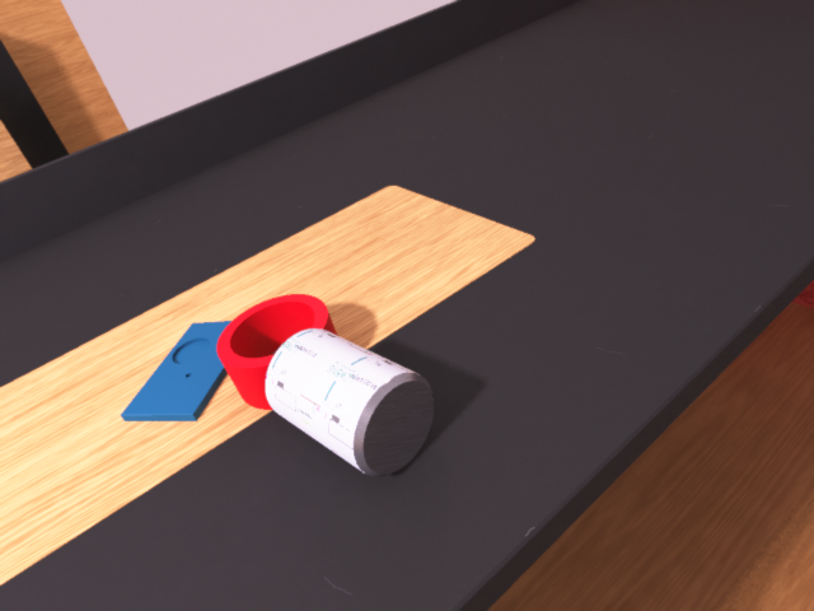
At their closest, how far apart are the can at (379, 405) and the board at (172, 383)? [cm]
9.3
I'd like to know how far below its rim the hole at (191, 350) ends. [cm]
0.4
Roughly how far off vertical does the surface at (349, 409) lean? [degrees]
53
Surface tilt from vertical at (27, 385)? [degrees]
90
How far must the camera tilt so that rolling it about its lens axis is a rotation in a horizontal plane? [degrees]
56
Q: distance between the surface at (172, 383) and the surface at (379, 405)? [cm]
26.2
